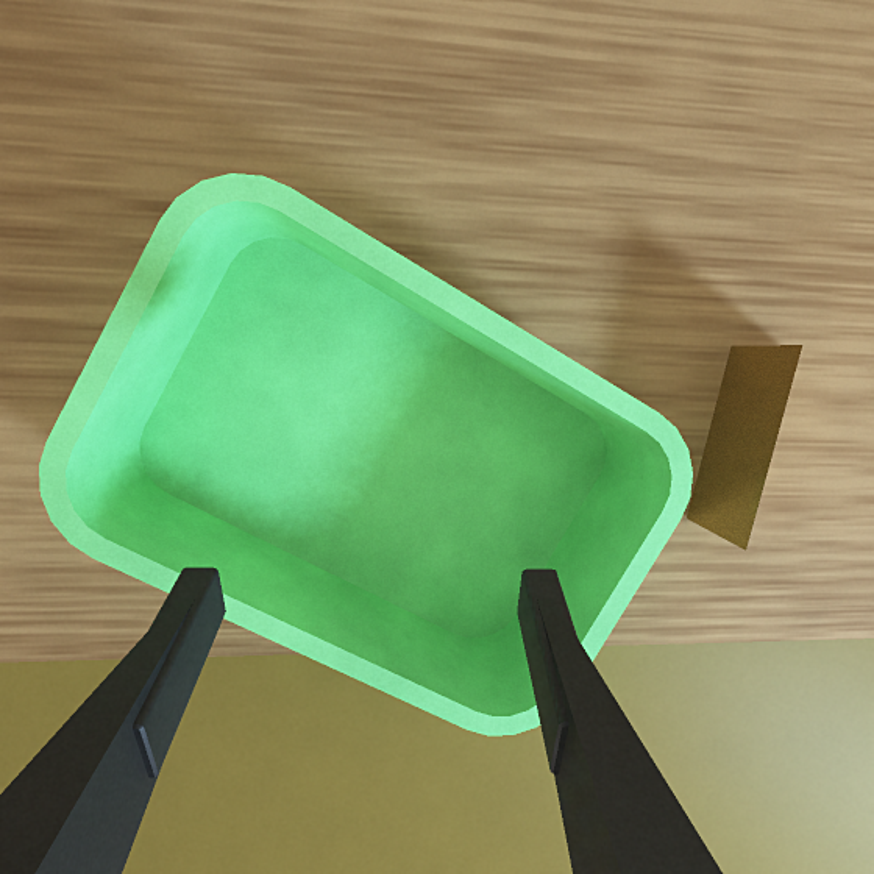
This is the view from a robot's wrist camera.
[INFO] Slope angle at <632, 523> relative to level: 90 deg
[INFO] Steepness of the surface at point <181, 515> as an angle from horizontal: 90 deg
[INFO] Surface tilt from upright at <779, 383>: 0 deg
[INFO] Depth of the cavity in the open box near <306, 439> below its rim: 0.054 m
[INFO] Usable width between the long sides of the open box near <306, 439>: 0.111 m
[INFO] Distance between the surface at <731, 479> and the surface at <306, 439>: 0.175 m
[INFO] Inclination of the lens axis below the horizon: 79 deg
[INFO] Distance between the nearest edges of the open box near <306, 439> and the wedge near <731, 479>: 0.040 m
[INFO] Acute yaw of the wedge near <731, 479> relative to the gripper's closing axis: 80 deg
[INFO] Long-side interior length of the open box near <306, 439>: 0.172 m
